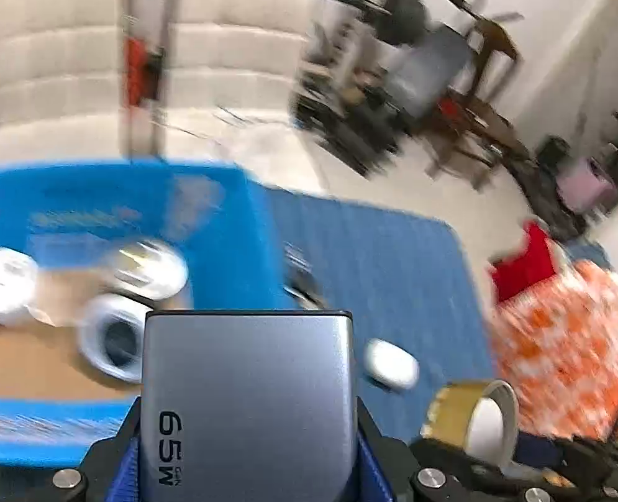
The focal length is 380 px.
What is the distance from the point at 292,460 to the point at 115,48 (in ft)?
3.383

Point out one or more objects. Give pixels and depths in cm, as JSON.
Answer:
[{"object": "open blue cardboard box", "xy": [145, 210], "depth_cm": 34.1}, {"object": "blue striped tablecloth", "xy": [399, 266], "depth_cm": 51.4}, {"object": "shiny round tin", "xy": [151, 269], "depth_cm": 31.7}]

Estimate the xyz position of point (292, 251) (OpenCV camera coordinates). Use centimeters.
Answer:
(-2.0, 0.1, 45.9)

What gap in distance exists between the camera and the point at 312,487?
8.3 cm

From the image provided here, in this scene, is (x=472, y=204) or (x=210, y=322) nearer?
(x=210, y=322)

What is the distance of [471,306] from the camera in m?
0.529

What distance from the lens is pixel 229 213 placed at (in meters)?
0.360

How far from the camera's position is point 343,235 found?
0.506 meters

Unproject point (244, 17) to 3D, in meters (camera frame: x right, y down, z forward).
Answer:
(-0.141, -0.626, 0.866)

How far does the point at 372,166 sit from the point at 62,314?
1.657 m

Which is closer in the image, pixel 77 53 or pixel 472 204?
pixel 77 53

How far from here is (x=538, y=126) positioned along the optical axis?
2618 millimetres

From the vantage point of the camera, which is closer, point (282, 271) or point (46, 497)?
point (46, 497)

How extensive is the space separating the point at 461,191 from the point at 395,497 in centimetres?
226.7

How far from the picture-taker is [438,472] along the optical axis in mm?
74

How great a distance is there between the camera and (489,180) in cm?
235.7

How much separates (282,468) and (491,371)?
0.493m

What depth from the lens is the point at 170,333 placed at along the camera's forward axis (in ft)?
0.298
